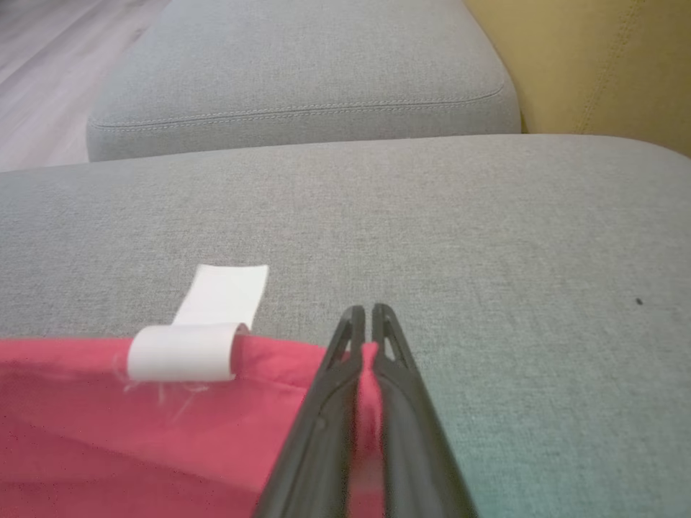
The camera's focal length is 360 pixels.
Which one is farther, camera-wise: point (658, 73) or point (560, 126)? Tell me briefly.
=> Looking at point (658, 73) and point (560, 126), the one further back is point (560, 126).
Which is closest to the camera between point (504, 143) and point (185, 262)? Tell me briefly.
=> Of point (504, 143) and point (185, 262), the one in front from the camera's view is point (185, 262).
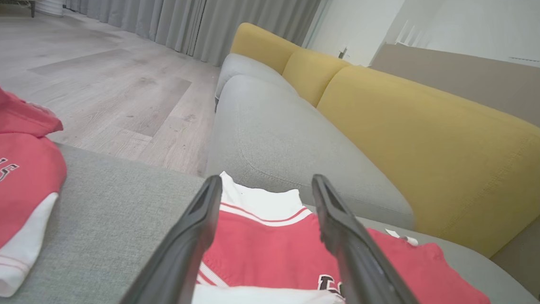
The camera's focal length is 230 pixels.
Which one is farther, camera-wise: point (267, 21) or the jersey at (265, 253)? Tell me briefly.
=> Looking at point (267, 21) and the jersey at (265, 253), the one further back is point (267, 21).
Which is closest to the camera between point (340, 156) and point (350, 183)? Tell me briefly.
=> Of point (340, 156) and point (350, 183), the one in front from the camera's view is point (350, 183).
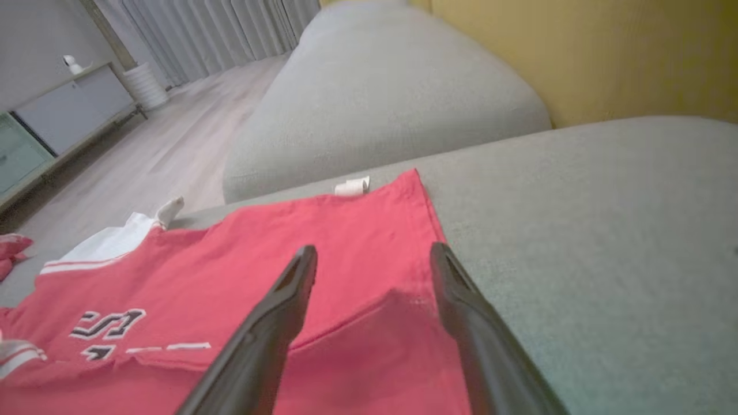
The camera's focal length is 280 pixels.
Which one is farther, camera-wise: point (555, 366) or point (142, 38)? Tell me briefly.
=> Looking at point (555, 366) and point (142, 38), the one further back is point (142, 38).
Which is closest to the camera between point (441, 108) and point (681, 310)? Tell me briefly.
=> Of point (441, 108) and point (681, 310), the one in front from the camera's view is point (681, 310).
